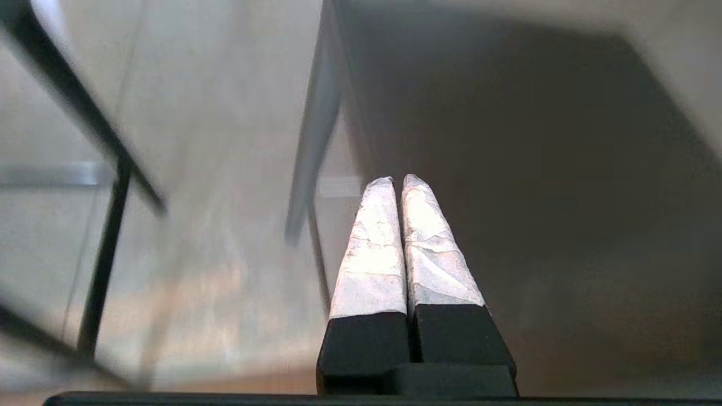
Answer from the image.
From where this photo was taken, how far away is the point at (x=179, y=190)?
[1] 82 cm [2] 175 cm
[1] 82 cm
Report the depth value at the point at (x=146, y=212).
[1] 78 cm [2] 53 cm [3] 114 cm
[1] 78 cm
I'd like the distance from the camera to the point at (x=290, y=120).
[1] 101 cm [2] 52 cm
[1] 101 cm
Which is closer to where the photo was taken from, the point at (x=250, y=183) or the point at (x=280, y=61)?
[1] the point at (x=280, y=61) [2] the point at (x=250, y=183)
[2] the point at (x=250, y=183)
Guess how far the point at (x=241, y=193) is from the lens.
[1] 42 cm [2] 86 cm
[2] 86 cm
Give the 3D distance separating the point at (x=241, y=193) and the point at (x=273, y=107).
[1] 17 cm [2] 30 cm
[2] 30 cm
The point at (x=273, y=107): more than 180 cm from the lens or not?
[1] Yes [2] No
[2] No
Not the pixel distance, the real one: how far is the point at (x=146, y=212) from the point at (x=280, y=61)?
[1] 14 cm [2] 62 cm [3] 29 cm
[2] 62 cm
